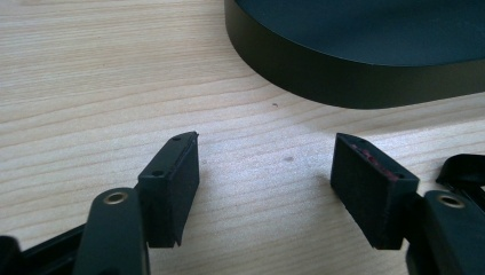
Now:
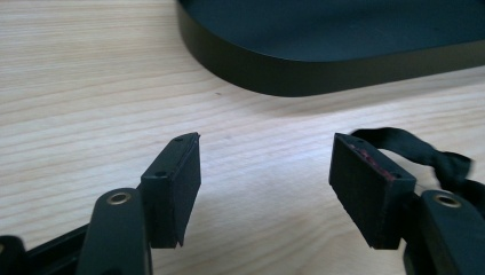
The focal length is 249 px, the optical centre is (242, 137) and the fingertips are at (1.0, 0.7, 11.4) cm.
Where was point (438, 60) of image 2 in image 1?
out of view
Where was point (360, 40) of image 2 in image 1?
[447, 37]
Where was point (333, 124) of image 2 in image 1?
[420, 144]
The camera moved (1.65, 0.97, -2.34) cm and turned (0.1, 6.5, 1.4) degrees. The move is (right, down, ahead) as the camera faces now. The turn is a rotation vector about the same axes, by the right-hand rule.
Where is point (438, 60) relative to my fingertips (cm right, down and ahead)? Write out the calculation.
Same point in image 1: out of view, so can't triangulate
Estimated depth ≈ 16.2 cm
Right of the camera ≈ 12.9 cm
Down from the camera ≈ -5.1 cm
Offset = (right, down, depth) - fingertips = (12.9, -5.1, 16.2) - (1.0, 0.7, 11.4) = (11.9, -5.8, 4.8) cm
Would the fingertips close on that exact spot? no
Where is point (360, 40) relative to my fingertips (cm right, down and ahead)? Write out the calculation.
Same point in image 1: (447, 37)
Lens distortion: small
Corrected for the turn = (447, 37) rotated by (-0.1, -6.5, -1.4) degrees = (401, 41)
Shift in x = 401 - 360 = 41 px
Pixels from centre = 401 - 242 = 159 px
Depth = (focal length * move right - pixels from centre * move ahead) / shift = (249 * 1.65 - 159 * (-2.34)) / 41 = (410.85 - (-372.06)) / 41 = 782.91 / 41 = 19.1 cm
Right of the camera = (x - centre x) * depth / focal length = (360 - 242) * 19.1 / 249 = 9.1 cm
Down from the camera = (y - centre y) * depth / focal length = (40 - 137) * 19.1 / 249 = -7.4 cm
Offset = (right, down, depth) - fingertips = (9.1, -7.4, 19.1) - (1.0, 0.7, 11.4) = (8.1, -8.1, 7.7) cm
Would the fingertips close on that exact spot? no
